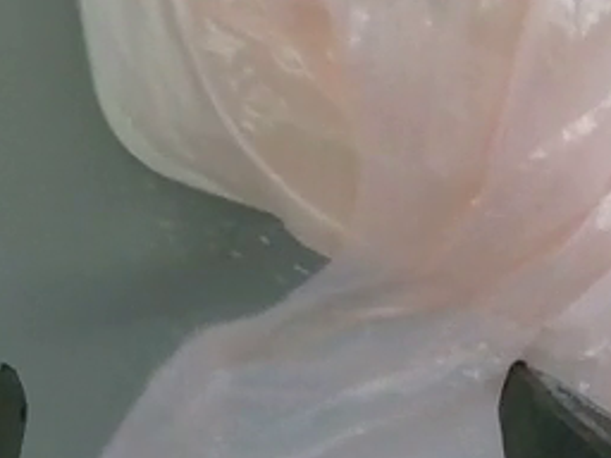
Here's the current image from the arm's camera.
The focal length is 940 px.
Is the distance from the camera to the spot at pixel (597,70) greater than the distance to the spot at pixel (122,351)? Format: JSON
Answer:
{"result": false}
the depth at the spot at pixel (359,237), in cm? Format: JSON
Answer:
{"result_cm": 13.6}
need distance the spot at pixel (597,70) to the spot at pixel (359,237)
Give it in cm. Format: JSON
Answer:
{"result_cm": 4.0}
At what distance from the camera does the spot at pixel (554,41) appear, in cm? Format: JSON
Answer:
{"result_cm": 12.5}
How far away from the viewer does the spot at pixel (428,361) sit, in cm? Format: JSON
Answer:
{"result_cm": 13.6}
